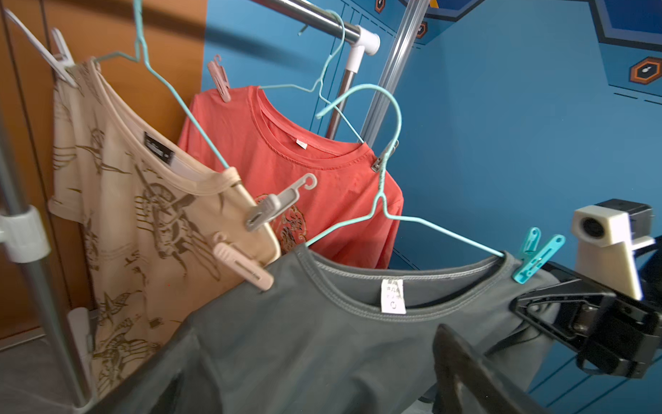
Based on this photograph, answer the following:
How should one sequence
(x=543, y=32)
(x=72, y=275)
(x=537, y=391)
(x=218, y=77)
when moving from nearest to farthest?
1. (x=218, y=77)
2. (x=72, y=275)
3. (x=543, y=32)
4. (x=537, y=391)

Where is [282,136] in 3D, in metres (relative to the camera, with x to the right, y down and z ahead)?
(-0.083, -0.111, 0.402)

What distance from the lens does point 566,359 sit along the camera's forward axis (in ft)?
2.037

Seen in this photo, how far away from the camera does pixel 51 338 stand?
28.5cm

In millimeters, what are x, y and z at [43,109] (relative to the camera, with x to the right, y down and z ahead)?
(-428, -136, 331)

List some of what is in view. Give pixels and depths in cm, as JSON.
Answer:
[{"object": "grey shirt", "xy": [317, 344], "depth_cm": 22.6}]

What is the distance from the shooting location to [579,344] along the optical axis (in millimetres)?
262

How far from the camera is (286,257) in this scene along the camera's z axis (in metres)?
0.210

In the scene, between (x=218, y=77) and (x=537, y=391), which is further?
(x=537, y=391)

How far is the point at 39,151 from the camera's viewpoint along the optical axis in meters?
0.349

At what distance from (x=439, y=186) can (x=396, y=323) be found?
2.016ft

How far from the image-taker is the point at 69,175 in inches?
11.44

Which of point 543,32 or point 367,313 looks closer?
point 367,313

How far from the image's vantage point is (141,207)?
0.916 ft

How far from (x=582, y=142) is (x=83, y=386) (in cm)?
102.5

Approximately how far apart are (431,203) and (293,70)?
553 mm

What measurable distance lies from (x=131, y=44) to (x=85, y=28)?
0.053m

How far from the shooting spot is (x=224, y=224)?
204 mm
